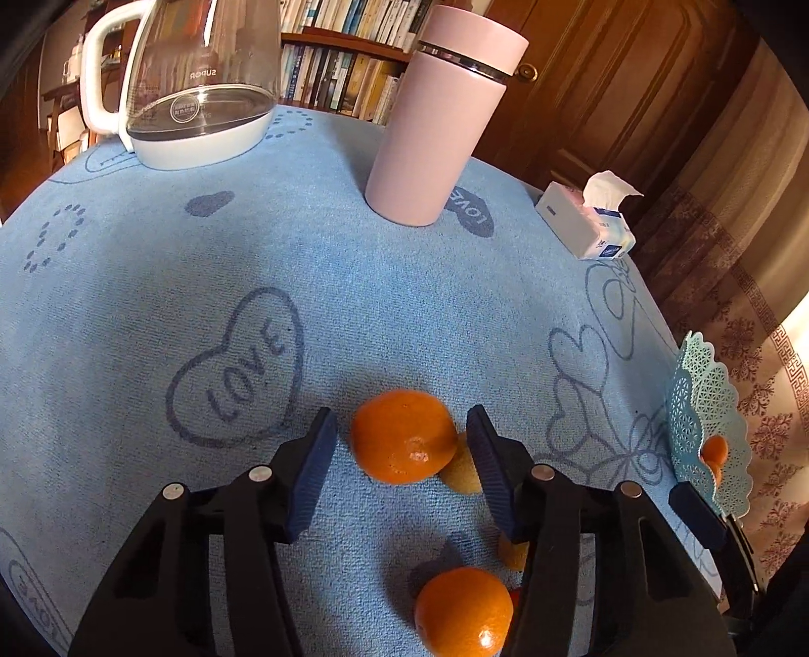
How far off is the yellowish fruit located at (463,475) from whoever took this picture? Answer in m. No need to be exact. 0.12 m
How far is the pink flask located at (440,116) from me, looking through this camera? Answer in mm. 155 mm
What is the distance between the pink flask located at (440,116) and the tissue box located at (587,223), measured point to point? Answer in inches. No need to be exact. 9 in
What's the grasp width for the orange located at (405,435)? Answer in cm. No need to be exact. 4 cm
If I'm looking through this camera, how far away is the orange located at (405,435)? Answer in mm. 105 mm
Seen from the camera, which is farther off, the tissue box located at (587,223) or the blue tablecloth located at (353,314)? The tissue box
